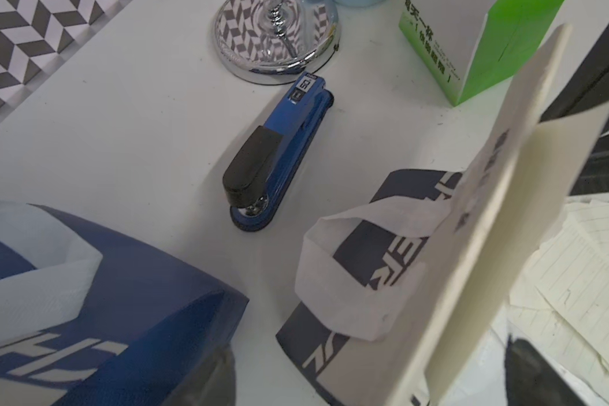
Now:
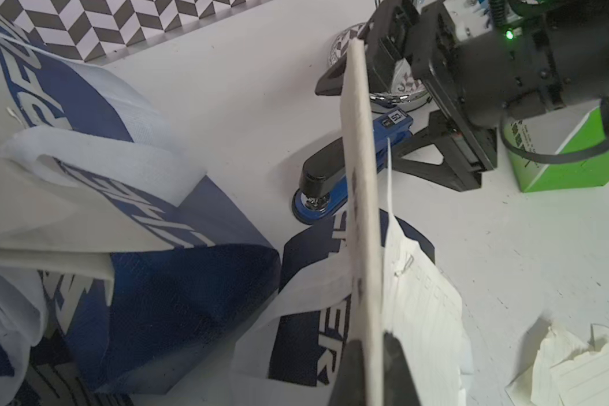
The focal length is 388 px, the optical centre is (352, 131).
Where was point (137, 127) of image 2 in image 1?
[12, 233]
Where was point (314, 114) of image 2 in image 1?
[224, 106]
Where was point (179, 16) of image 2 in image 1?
[35, 60]
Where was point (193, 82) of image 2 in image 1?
[82, 129]
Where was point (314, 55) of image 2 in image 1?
[205, 44]
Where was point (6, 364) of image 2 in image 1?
out of view
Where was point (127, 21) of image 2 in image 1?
out of view
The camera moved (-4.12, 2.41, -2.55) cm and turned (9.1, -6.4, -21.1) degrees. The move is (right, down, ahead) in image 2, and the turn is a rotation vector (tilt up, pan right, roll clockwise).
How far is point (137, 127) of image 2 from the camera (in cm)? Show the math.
Same point in image 1: (12, 233)
Lens distortion: small
Corrected for the turn = (12, 233) rotated by (-9.1, 6.4, 21.1) degrees = (50, 171)
Parallax in x = 50 - 137 = -87 px
Pixels from centre = 50 - 352 = -302 px
Depth = (focal length × move right - pixels from centre × move ahead) / parallax = (388 × (-4.12) - (-302) × (-2.55)) / (-87) = (-1598.56 - 770.1) / (-87) = -2368.66 / (-87) = 27.2 cm
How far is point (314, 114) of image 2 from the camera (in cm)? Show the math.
Same point in image 1: (224, 106)
Lens distortion: small
Corrected for the turn = (224, 106) rotated by (-9.1, 6.4, 21.1) degrees = (276, 131)
Parallax in x = 276 - 314 = -38 px
Pixels from centre = 276 - 352 = -76 px
Depth = (focal length × move right - pixels from centre × move ahead) / parallax = (388 × (-4.12) - (-76) × (-2.55)) / (-38) = (-1598.56 - 193.8) / (-38) = -1792.36 / (-38) = 47.2 cm
